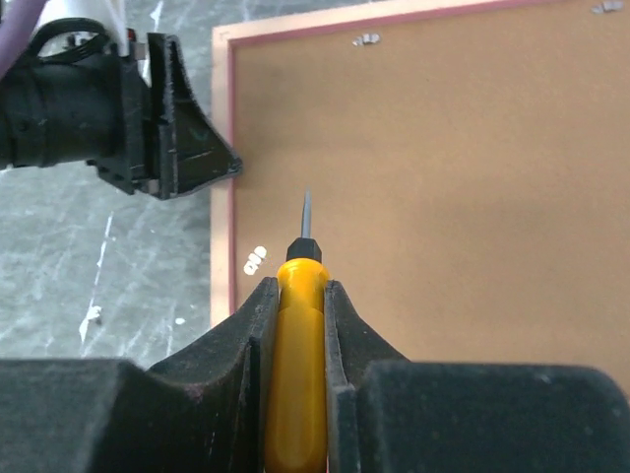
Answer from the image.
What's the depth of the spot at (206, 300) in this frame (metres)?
0.352

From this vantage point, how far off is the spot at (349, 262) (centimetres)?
33.0

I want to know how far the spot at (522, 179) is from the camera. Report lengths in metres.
0.318

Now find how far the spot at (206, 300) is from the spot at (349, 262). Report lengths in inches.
4.8

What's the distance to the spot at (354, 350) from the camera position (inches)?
3.3

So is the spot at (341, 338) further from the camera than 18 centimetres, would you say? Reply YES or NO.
NO.

